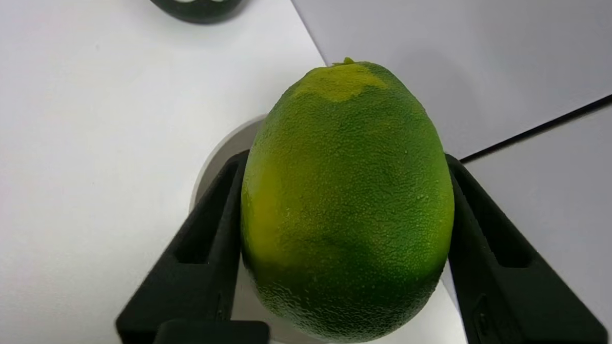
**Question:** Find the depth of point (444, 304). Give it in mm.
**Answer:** 262 millimetres

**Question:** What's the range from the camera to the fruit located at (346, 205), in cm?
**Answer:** 8.0 centimetres

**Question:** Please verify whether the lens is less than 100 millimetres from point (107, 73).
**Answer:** no

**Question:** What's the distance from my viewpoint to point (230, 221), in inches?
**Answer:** 3.8 inches

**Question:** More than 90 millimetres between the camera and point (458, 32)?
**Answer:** yes

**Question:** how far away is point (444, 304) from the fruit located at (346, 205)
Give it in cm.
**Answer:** 23.0 centimetres

